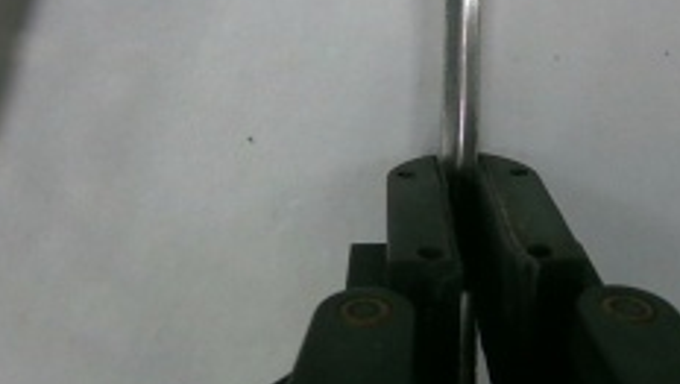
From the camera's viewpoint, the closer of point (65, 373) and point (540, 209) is point (540, 209).
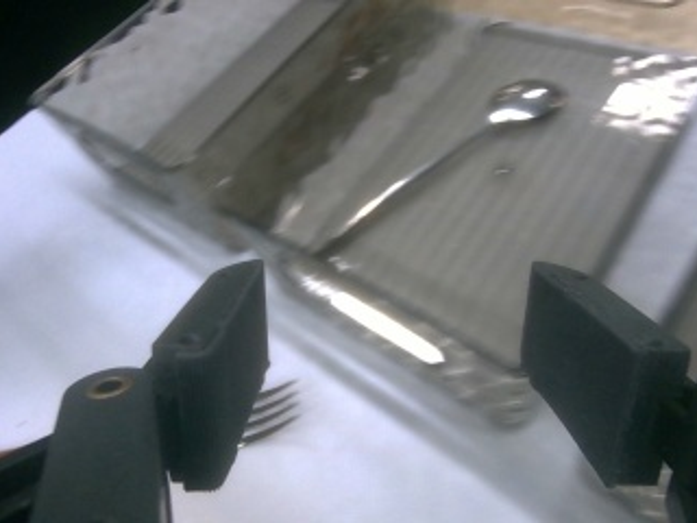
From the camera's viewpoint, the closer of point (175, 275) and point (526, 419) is point (526, 419).
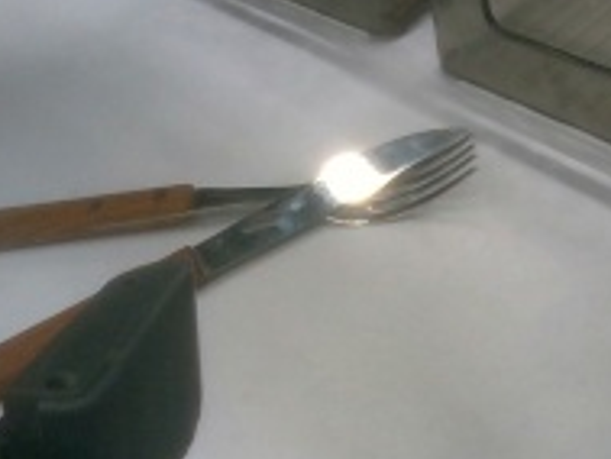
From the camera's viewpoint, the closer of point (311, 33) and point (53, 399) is point (53, 399).
